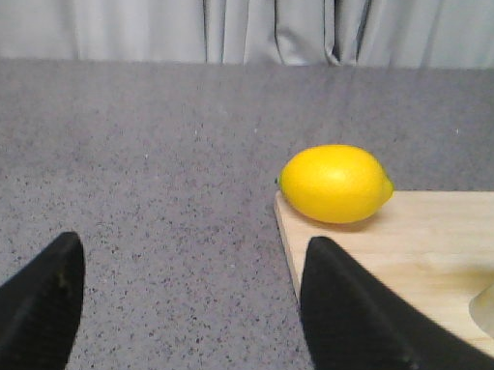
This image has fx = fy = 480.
am i left of the cutting board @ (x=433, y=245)
A. Yes
B. No
Answer: A
how far do the fingers have to go forward to get to the cutting board
A. 16 centimeters
B. 24 centimeters
C. 36 centimeters
Answer: B
